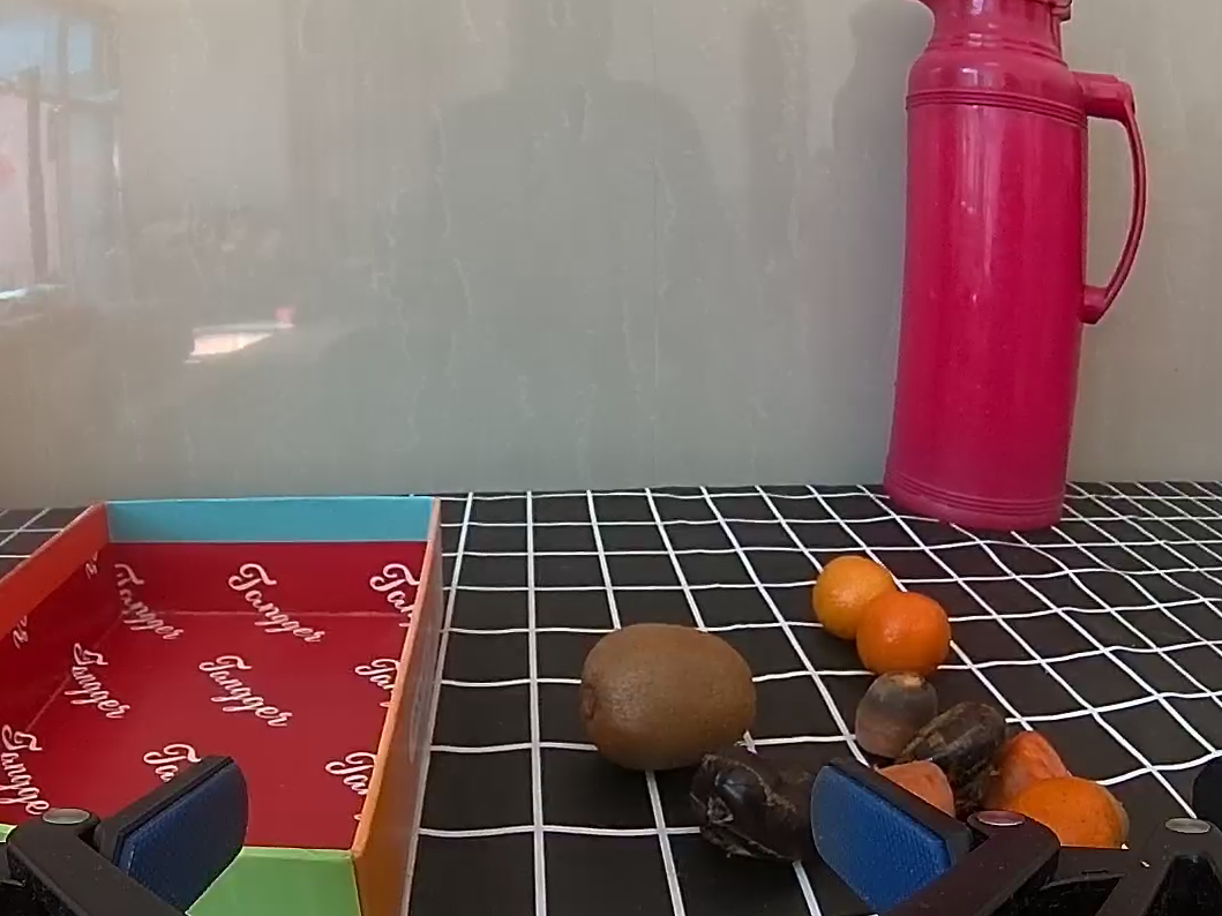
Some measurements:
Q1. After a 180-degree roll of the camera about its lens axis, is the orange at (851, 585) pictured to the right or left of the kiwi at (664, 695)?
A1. left

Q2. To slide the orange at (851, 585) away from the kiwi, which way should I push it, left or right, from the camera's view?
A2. right

